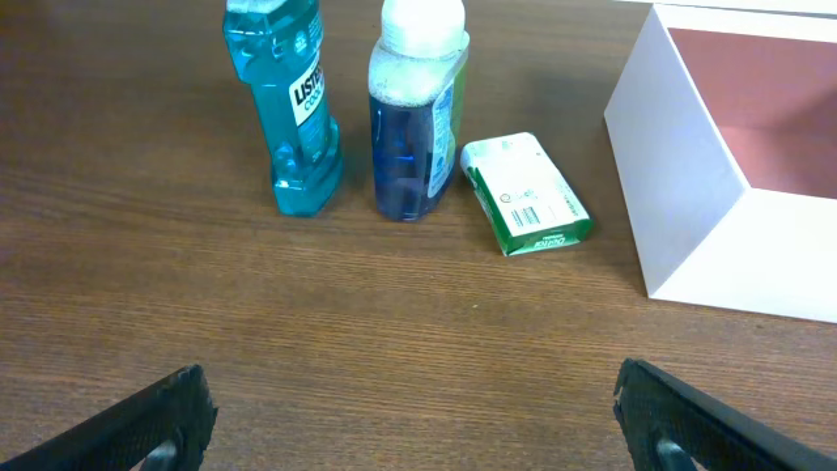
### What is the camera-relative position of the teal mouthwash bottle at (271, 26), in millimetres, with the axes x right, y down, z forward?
(-67, -94, 188)

